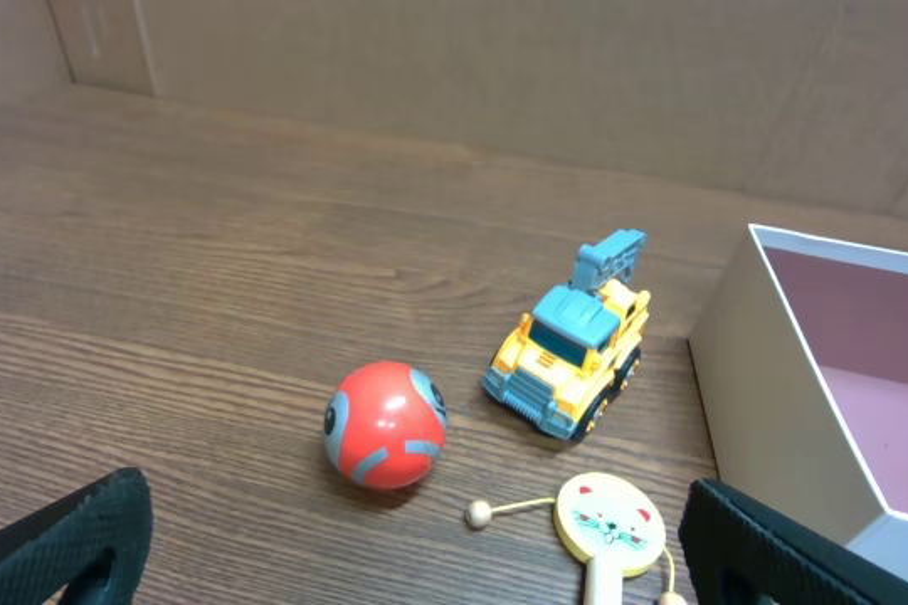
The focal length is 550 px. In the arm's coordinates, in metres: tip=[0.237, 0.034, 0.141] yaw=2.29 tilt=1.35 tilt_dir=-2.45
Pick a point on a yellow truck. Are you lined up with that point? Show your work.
Yellow truck: pixel (565, 360)
Going straight down, the gripper lands: below the picture
Gap right in the picture ≈ 0.087 m
Gap up in the picture ≈ 0.150 m
Picture right, in the arm's axes = (cos(yaw), sin(yaw)) = (cos(2.29), sin(2.29)) = (-0.659, 0.752)
Picture up, in the arm's axes = (-sin(yaw), cos(yaw)) = (-0.752, -0.659)
Move = gap right * picture right + gap up * picture up = 0.087 * (-0.659, 0.752) + 0.150 * (-0.752, -0.659) = (-0.170, -0.033) m
Target = tip + move = (0.237, 0.034) + (-0.170, -0.033) = (0.067, 0.001) m
Distance to move = sqrt((-0.170)^2 + (-0.033)^2) = 0.173 m
Lined up (within 0.02 m)? 0.173 >= 0.02, so no
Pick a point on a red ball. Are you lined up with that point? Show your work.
Red ball: pixel (387, 420)
Going straight down, the gripper lands: below the picture
Gap right in the picture ≈ -0.003 m
Gap up in the picture ≈ 0.098 m
Picture right, in the arm's axes = (cos(yaw), sin(yaw)) = (cos(2.29), sin(2.29)) = (-0.659, 0.752)
Picture up, in the arm's axes = (-sin(yaw), cos(yaw)) = (-0.752, -0.659)
Move = gap right * picture right + gap up * picture up = -0.003 * (-0.659, 0.752) + 0.098 * (-0.752, -0.659) = (-0.072, -0.067) m
Target = tip + move = (0.237, 0.034) + (-0.072, -0.067) = (0.165, -0.033) m
Distance to move = sqrt((-0.072)^2 + (-0.067)^2) = 0.098 m
Lined up (within 0.02 m)? 0.098 >= 0.02, so no
